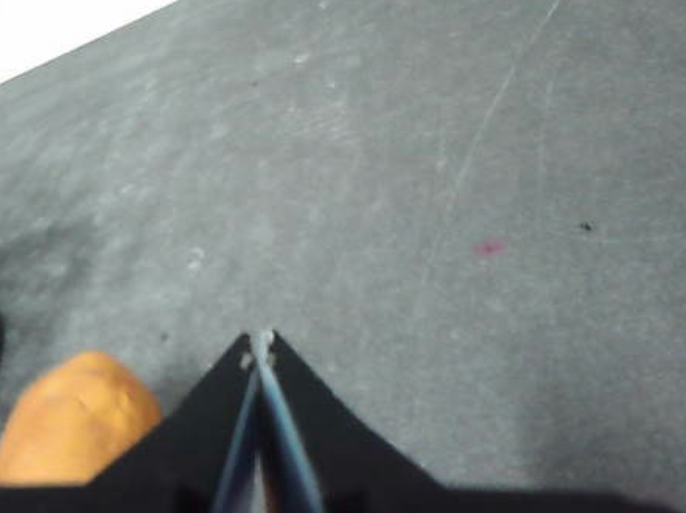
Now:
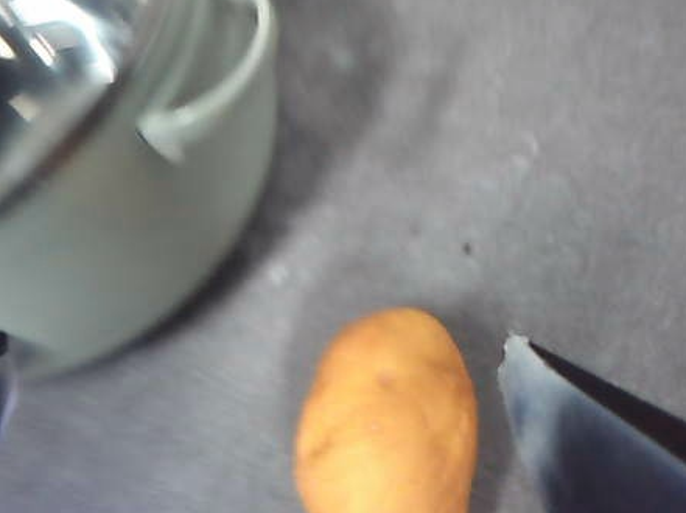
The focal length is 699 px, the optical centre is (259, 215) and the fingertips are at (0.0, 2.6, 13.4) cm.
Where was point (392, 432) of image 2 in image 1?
[53, 423]
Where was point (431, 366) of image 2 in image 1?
[89, 372]
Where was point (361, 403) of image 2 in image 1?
[30, 418]
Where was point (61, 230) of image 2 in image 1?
out of view
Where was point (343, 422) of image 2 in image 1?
[18, 437]
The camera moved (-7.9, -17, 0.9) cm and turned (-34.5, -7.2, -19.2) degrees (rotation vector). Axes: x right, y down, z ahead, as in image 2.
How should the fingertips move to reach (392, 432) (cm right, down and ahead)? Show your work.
Match in image 1: (53, 423)
Lens distortion: small
Without the rotation = (53, 423) rotated by (34.5, 7.2, 19.2) degrees = (157, -70)
Disparity in y = -70 - 432 = -502 px
Pixels from centre = -70 - 215 = -285 px
Depth = (focal length * move down - pixels from centre * move ahead) / disparity = (699 * (-17) - (-285) * 0.9) / (-502) = (-11883 - (-256.5)) / (-502) = -11626.5 / (-502) = 23.2 cm
Right of the camera = (x - centre x) * depth / focal length = (392 - 259) * 23.2 / 699 = 4.4 cm
Down from the camera = (y - centre y) * depth / focal length = (432 - 215) * 23.2 / 699 = 7.2 cm
From the fingertips = (right, down, depth) - fingertips = (4.4, 7.2, 23.2) - (0.0, 2.6, 13.4) = (4.4, 4.6, 9.8) cm
Between the fingers? no
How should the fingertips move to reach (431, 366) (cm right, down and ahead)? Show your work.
Match in image 1: (89, 372)
Lens distortion: small
Without the rotation = (89, 372) rotated by (34.5, 7.2, 19.2) degrees = (203, -111)
Disparity in y = -111 - 366 = -477 px
Pixels from centre = -111 - 215 = -326 px
Depth = (focal length * move down - pixels from centre * move ahead) / disparity = (699 * (-17) - (-326) * 0.9) / (-477) = (-11883 - (-293.4)) / (-477) = -11589.6 / (-477) = 24.3 cm
Right of the camera = (x - centre x) * depth / focal length = (431 - 259) * 24.3 / 699 = 6.0 cm
Down from the camera = (y - centre y) * depth / focal length = (366 - 215) * 24.3 / 699 = 5.2 cm
From the fingertips = (right, down, depth) - fingertips = (6.0, 5.2, 24.3) - (0.0, 2.6, 13.4) = (6.0, 2.6, 10.9) cm
Between the fingers? no
